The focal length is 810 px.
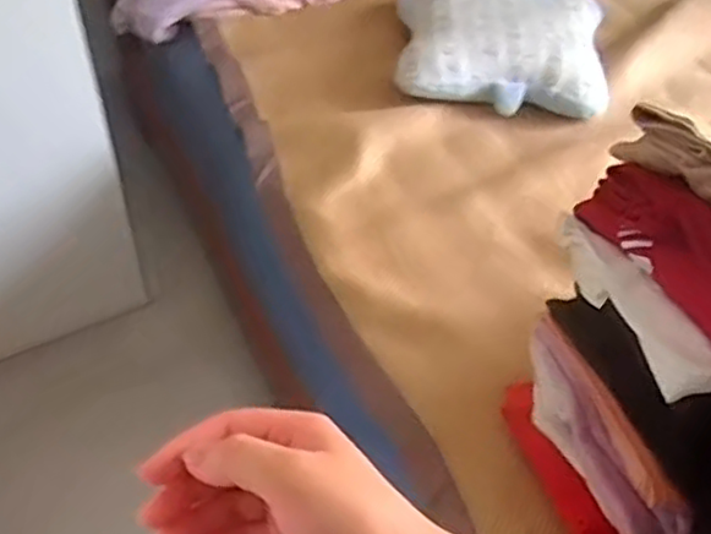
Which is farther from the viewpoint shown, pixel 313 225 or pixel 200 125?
pixel 200 125

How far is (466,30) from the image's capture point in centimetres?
142.3

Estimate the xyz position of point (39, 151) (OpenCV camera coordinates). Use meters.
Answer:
(-0.505, -0.187, 1.330)

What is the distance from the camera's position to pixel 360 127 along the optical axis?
1316mm

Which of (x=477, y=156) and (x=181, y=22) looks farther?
(x=181, y=22)

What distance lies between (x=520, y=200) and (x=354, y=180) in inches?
10.23

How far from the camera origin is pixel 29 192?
1.374m

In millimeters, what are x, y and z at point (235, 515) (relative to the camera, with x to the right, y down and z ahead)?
(-52, 108, 360)

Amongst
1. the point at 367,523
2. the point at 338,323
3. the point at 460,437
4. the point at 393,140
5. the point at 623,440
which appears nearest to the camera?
the point at 367,523

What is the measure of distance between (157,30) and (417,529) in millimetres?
1360

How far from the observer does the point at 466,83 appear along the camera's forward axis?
4.365ft

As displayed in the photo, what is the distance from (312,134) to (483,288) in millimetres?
402

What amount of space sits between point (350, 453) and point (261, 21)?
132.0cm

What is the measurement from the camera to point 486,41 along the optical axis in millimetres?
1403

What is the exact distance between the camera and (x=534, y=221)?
3.925 ft

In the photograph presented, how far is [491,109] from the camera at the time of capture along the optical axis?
1356 mm

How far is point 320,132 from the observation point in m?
1.302

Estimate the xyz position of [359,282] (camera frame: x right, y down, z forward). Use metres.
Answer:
(0.006, 0.021, 1.114)

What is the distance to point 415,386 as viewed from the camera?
1017mm

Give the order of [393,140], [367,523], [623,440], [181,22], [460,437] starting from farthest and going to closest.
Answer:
[181,22] → [393,140] → [460,437] → [623,440] → [367,523]

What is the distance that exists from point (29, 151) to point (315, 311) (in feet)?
1.849

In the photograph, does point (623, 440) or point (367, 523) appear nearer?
point (367, 523)

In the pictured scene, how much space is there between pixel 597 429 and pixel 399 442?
10.35 inches
